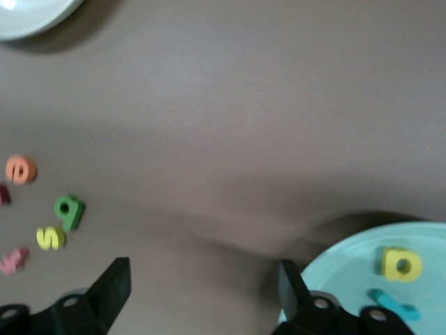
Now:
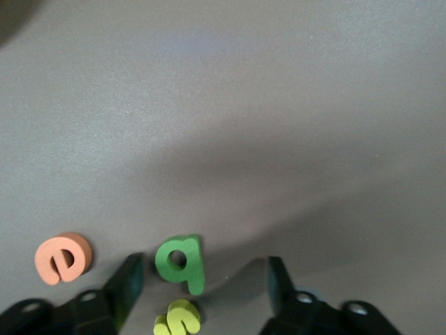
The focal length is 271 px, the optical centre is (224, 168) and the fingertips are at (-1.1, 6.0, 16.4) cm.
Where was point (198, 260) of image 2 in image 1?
[73, 215]
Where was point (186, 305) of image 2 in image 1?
[57, 230]
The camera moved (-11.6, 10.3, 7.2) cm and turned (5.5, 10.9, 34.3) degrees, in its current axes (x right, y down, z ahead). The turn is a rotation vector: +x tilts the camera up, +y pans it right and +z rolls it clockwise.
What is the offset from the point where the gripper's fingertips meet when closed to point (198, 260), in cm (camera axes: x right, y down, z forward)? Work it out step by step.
In image 1: (73, 215)
Lens distortion: small
Corrected for the turn = (73, 215) rotated by (-5.5, -10.9, -34.3) degrees = (65, 356)
Disparity in x = 65 - 198 = -133 px
Pixels from centre = 65 - 224 = -159 px
Depth = (focal length * move right - pixels from centre * move ahead) / disparity = (271 * (-11.6) - (-159) * 7.2) / (-133) = (-3143.6 - (-1144.8)) / (-133) = -1998.8 / (-133) = 15.0 cm
Right of the camera = (x - centre x) * depth / focal length = (198 - 224) * 15.0 / 271 = -1.4 cm
Down from the camera = (y - centre y) * depth / focal length = (260 - 168) * 15.0 / 271 = 5.1 cm
Offset = (right, down, depth) - fingertips = (-1.4, 5.1, 15.0) - (-1.1, 6.0, 16.4) = (-0.3, -0.9, -1.4) cm
Between the fingers? maybe
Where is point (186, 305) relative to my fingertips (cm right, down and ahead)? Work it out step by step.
In image 1: (57, 230)
Lens distortion: small
Corrected for the turn = (57, 230) rotated by (-5.5, -10.9, -34.3) degrees = (57, 384)
Disparity in x = 57 - 186 = -129 px
Pixels from centre = 57 - 224 = -167 px
Depth = (focal length * move right - pixels from centre * move ahead) / disparity = (271 * (-11.6) - (-167) * 7.2) / (-129) = (-3143.6 - (-1202.4)) / (-129) = -1941.2 / (-129) = 15.0 cm
Right of the camera = (x - centre x) * depth / focal length = (186 - 224) * 15.0 / 271 = -2.1 cm
Down from the camera = (y - centre y) * depth / focal length = (305 - 168) * 15.0 / 271 = 7.6 cm
Offset = (right, down, depth) - fingertips = (-2.1, 7.6, 15.0) - (-1.1, 6.0, 16.4) = (-1.0, 1.6, -1.4) cm
Between the fingers? maybe
